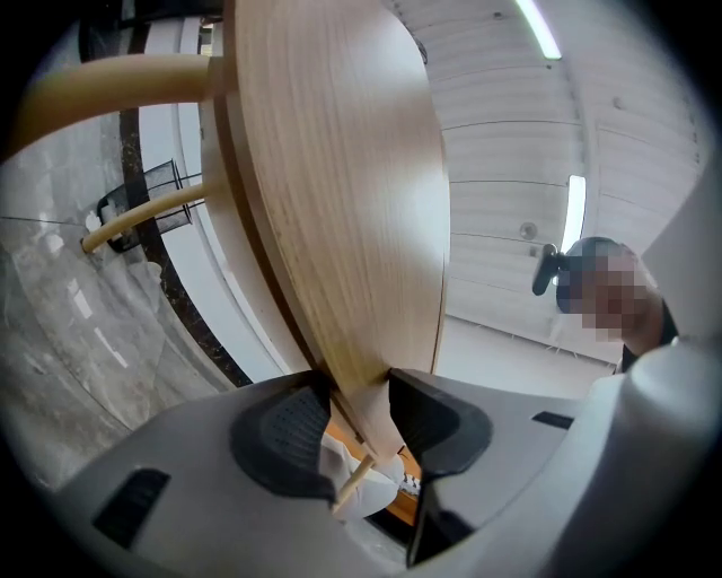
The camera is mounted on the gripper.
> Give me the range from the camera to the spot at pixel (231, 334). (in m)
Around 0.719 m
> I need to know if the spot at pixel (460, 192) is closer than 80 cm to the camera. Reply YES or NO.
NO
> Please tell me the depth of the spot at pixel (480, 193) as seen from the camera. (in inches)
Around 63.4 in
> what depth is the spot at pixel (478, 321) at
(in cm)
Around 244.7 cm
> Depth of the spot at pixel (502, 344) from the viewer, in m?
Around 1.968 m
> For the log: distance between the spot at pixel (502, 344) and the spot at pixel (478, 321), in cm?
Around 56.2 cm
